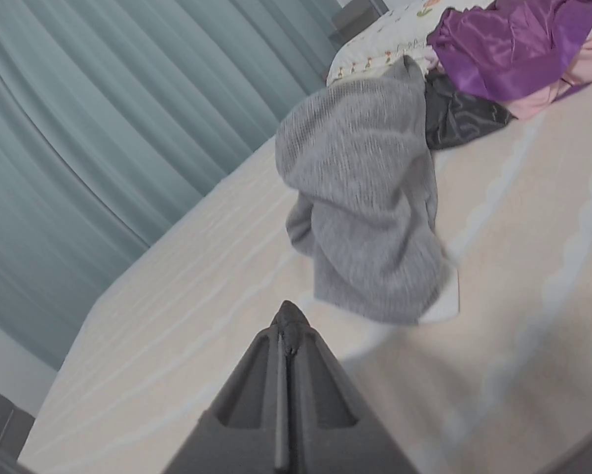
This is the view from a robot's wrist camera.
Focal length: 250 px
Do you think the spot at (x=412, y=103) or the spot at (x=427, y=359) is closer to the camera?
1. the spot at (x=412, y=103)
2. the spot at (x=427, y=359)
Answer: 2
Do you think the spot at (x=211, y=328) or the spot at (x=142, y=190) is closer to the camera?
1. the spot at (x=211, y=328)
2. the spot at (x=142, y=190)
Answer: 1
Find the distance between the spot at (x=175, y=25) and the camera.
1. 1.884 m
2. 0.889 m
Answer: 2
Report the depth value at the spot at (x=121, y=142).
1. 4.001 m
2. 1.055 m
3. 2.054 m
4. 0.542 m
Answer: 2
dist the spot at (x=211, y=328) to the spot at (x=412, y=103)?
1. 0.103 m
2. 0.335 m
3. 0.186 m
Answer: 2
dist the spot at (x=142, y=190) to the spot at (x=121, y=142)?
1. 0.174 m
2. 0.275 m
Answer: 2
